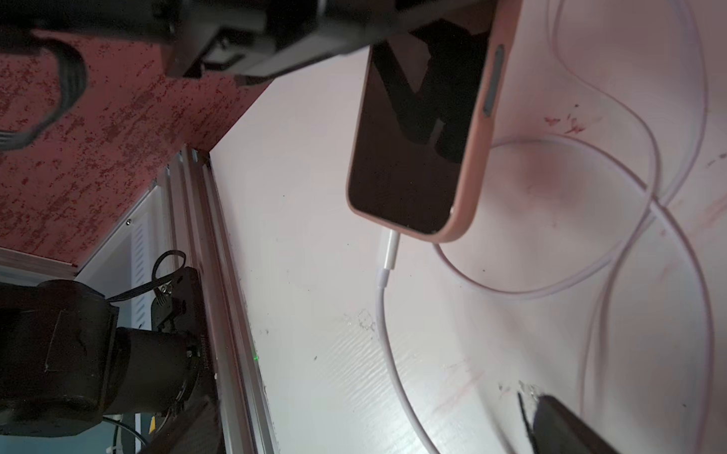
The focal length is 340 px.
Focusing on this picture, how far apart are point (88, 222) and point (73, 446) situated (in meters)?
0.29

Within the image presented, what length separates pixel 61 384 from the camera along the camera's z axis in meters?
0.21

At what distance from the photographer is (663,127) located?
17.8 centimetres

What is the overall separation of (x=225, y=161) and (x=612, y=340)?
413mm

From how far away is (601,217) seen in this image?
18.0 cm

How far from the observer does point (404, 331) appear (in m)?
0.22

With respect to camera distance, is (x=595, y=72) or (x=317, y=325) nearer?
(x=595, y=72)

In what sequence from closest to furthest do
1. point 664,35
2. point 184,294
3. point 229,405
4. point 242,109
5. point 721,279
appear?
point 721,279 < point 664,35 < point 229,405 < point 184,294 < point 242,109

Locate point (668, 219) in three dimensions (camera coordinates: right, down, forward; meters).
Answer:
(0.148, -0.003, 0.160)

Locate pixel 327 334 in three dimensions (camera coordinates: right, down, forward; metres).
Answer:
(-0.027, 0.075, 0.253)

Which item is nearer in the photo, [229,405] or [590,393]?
[590,393]

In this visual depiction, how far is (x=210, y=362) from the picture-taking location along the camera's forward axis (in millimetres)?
311

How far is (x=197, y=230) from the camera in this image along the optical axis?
1.319ft

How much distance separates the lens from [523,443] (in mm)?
166

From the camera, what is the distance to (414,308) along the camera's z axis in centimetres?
22.2

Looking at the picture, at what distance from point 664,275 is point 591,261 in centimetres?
3.0

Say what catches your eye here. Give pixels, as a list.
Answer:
- charging cable (389, 252)

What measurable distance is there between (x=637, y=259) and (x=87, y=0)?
0.22 metres
